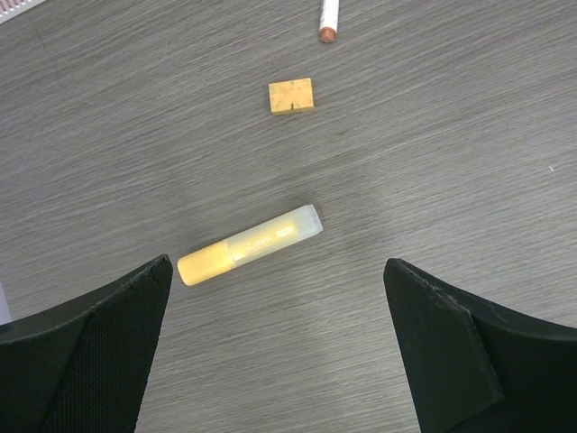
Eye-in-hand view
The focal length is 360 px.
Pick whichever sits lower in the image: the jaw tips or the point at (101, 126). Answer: the jaw tips
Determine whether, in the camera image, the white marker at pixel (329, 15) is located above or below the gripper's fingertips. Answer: above
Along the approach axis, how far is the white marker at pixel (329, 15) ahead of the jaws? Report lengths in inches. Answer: 7.8
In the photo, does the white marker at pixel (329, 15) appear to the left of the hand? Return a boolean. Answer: false
